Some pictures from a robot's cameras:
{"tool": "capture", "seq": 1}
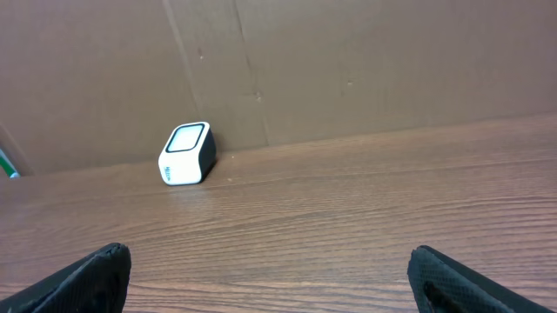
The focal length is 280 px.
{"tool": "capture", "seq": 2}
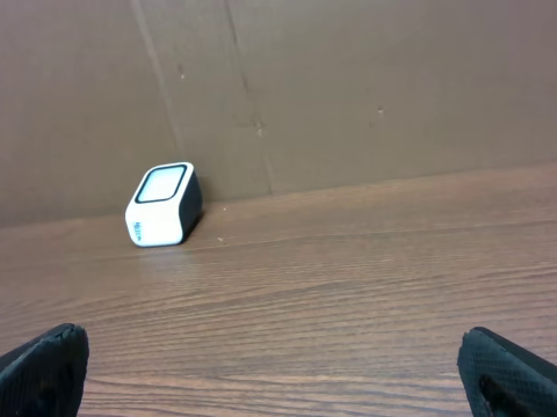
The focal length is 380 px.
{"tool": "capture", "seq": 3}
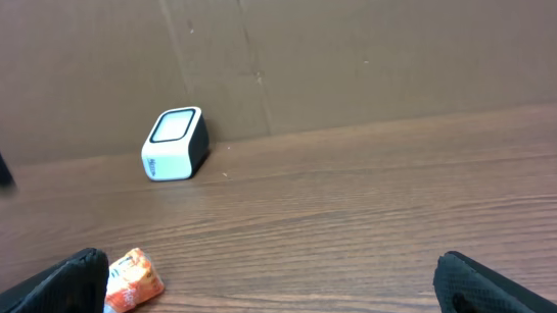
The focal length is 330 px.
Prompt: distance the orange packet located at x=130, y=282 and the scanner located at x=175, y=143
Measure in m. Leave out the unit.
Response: 0.277

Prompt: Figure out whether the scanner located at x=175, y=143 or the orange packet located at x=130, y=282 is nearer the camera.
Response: orange packet

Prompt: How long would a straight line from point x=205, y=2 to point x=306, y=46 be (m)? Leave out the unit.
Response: 0.193

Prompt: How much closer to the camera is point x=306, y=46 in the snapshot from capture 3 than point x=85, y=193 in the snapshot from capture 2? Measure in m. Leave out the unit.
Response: 0.176

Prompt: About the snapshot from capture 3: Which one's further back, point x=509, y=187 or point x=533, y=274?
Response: point x=509, y=187

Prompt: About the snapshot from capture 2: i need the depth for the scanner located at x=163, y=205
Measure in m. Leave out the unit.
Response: 0.552

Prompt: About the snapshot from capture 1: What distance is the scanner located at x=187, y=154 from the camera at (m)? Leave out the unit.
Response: 0.551

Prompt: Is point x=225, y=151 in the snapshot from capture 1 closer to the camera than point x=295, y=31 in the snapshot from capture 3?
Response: No.

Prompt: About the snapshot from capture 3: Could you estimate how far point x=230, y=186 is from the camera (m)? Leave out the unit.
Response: 0.512

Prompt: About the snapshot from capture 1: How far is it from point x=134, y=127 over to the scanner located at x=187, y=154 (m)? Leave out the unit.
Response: 0.258

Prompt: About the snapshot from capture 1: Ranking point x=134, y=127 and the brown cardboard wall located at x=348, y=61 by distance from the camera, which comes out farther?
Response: point x=134, y=127

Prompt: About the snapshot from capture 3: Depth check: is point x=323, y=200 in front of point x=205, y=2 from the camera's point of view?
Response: Yes.

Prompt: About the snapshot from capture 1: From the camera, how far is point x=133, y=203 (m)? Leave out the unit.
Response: 0.545

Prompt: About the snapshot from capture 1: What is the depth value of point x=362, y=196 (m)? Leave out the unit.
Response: 0.417

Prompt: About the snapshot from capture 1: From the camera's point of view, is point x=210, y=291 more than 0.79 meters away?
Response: No.

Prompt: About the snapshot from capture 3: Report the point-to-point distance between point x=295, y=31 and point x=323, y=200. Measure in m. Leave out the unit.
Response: 0.303

